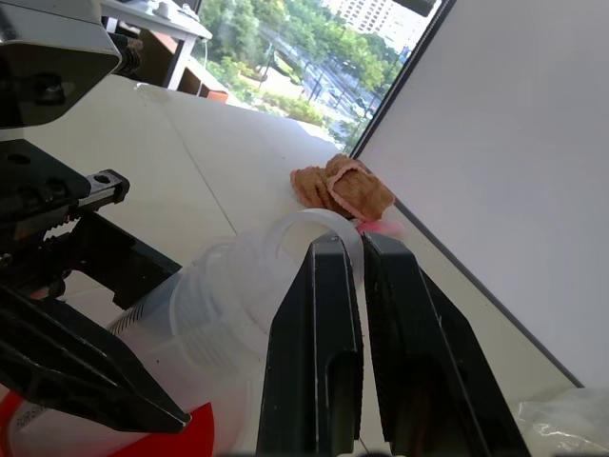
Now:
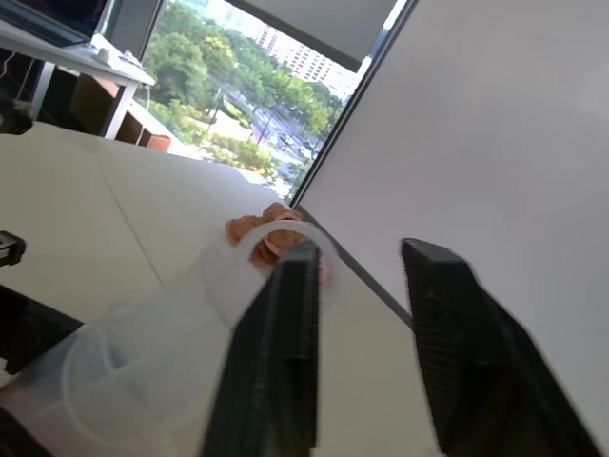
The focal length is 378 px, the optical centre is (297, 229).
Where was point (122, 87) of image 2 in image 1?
[181, 41]
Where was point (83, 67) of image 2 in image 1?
[144, 21]
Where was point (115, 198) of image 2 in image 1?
[186, 147]
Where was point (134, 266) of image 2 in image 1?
[210, 209]
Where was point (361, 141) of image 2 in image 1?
[426, 92]
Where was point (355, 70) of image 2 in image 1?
[423, 13]
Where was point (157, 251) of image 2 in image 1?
[229, 197]
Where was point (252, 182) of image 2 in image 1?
[312, 135]
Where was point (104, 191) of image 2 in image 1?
[176, 140]
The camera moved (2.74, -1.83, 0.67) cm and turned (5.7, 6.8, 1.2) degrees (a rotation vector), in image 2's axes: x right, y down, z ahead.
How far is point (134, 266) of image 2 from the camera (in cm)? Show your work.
In image 1: (210, 209)
Lens distortion: small
Corrected for the turn = (210, 209) rotated by (-5.7, -6.8, -1.2) degrees = (161, 249)
Parallax in x = 161 − 134 = 27 px
Pixels from centre = 161 − 297 = -136 px
Depth = (focal length × move right − pixels from centre × move ahead) / parallax = (378 × 2.74 − (-136) × 0.67) / 27 = (1035.72 − (-91.12)) / 27 = 1126.84 / 27 = 41.7 cm
